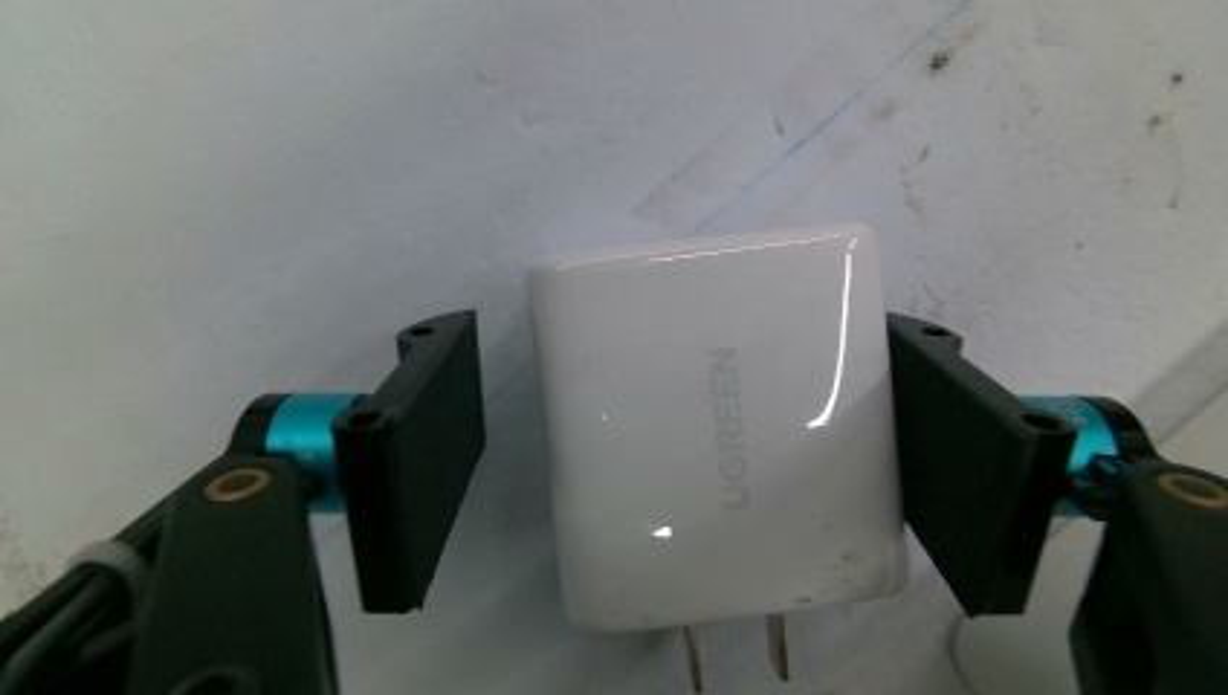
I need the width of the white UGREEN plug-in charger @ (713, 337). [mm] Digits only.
41
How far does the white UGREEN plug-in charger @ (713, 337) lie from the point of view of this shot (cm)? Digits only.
8
